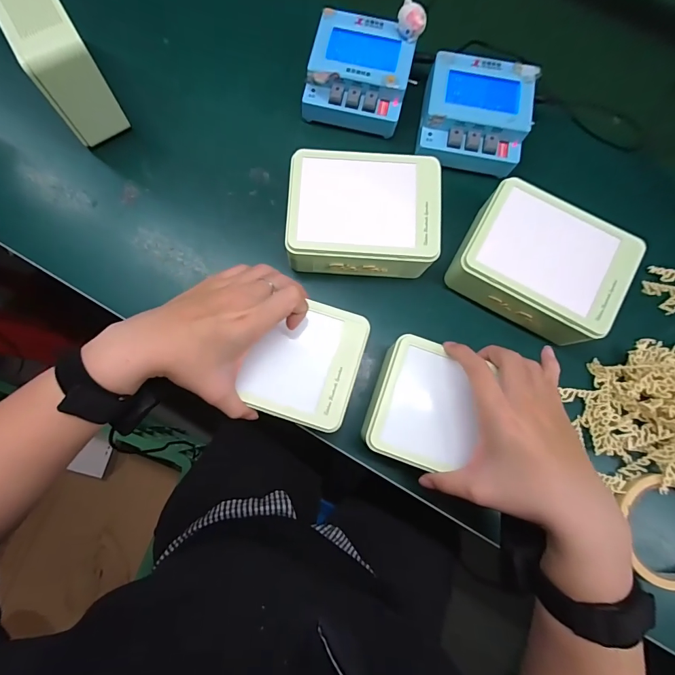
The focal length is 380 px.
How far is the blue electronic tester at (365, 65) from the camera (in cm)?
40.2
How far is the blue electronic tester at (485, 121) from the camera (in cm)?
39.2
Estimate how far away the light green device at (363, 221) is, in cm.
37.0
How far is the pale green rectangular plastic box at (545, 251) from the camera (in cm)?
35.6
